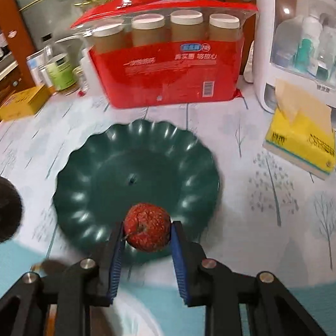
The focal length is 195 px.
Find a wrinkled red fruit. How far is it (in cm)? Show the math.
Pixel: (146, 227)
Endpoints: (144, 251), (149, 203)
Span in the image = √((149 − 144)² + (251 − 203)²) = 48 px
True span ≈ 2.9 cm
Distance = focal length × true span / span in the image = 195 × 2.9 / 48 = 11.8 cm
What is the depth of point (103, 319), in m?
0.171
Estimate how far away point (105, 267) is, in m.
0.074
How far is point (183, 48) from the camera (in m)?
0.274
